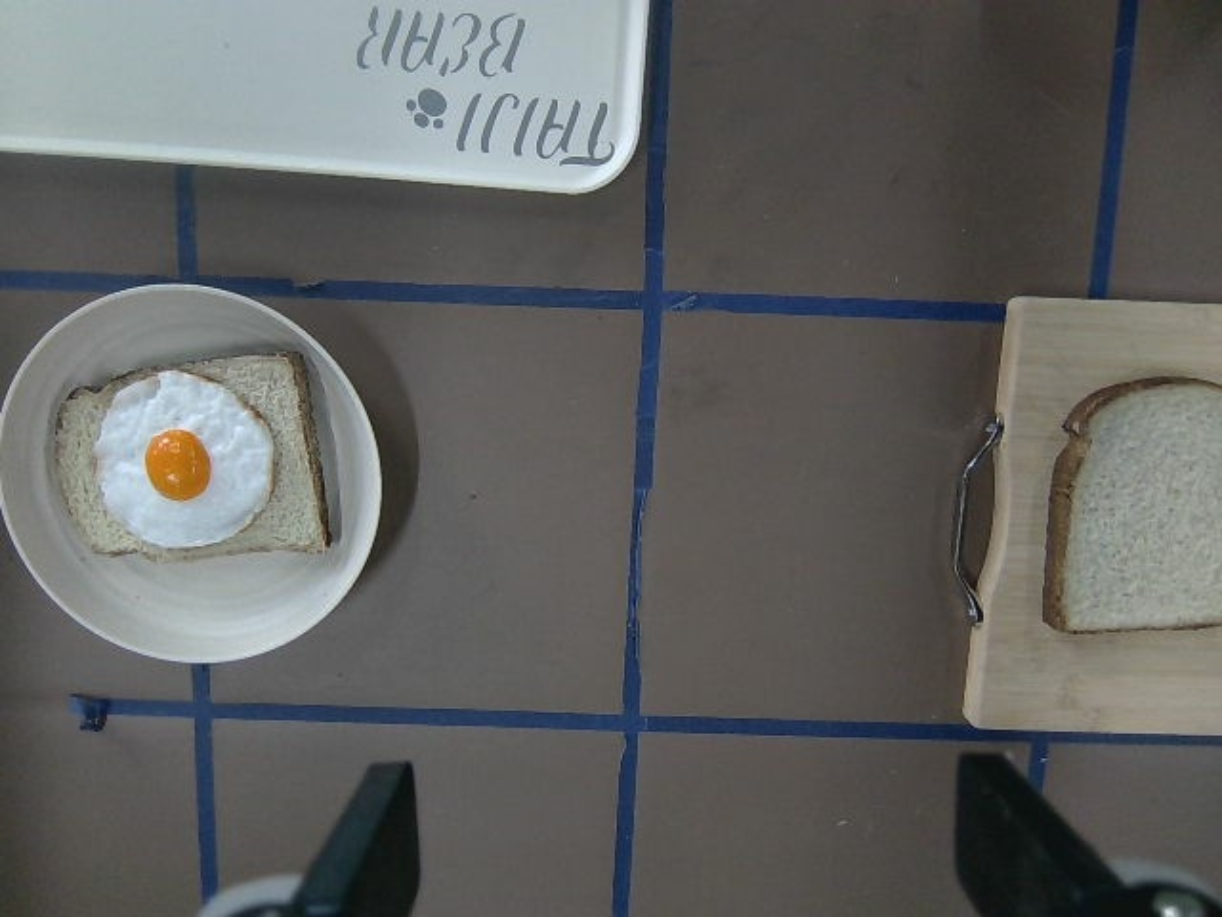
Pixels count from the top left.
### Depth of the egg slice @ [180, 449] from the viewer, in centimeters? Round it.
Roughly 45 cm from the viewpoint.

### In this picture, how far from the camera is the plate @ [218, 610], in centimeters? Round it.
Looks like 49 cm.

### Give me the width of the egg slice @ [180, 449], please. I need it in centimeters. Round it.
Somewhere near 9 cm.

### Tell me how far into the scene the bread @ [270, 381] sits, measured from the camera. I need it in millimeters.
Depth: 457 mm.

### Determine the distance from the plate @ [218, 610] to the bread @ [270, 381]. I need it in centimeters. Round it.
roughly 13 cm

